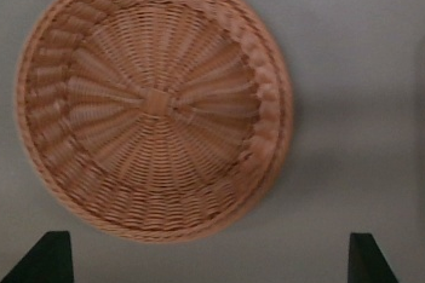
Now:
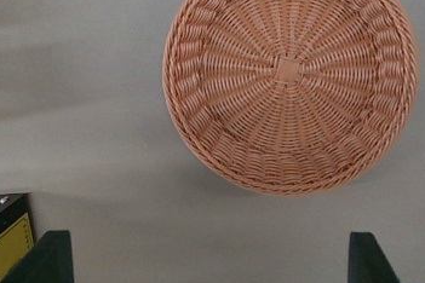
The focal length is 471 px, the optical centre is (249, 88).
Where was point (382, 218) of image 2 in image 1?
[264, 270]
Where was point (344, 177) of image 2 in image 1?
[209, 226]
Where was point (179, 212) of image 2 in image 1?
hidden
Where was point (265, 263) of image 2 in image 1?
out of view
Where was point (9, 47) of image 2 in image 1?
out of view
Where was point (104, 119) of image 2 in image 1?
out of view
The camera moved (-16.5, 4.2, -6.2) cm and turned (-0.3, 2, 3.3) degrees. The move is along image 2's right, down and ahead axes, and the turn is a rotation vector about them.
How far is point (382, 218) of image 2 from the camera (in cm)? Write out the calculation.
Same point in image 1: (264, 270)
Lens distortion: small
Corrected for the turn = (264, 270) rotated by (0.3, -2, -3.3) degrees = (258, 266)
Disparity in x = 258 - 382 = -124 px
Pixels from centre = 258 - 249 = 9 px
Depth = (focal length · move right - pixels from centre · move ahead) / disparity = (471 · (-16.5) - 9 · (-6.2)) / (-124) = (-7771.5 - (-55.8)) / (-124) = -7715.7 / (-124) = 62.2 cm
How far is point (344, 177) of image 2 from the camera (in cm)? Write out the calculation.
Same point in image 1: (209, 226)
Lens distortion: small
Corrected for the turn = (209, 226) rotated by (0.3, -2, -3.3) degrees = (200, 226)
Disparity in x = 200 - 344 = -144 px
Pixels from centre = 200 - 249 = -49 px
Depth = (focal length · move right - pixels from centre · move ahead) / disparity = (471 · (-16.5) - (-49) · (-6.2)) / (-144) = (-7771.5 - 303.8) / (-144) = -8075.3 / (-144) = 56.1 cm
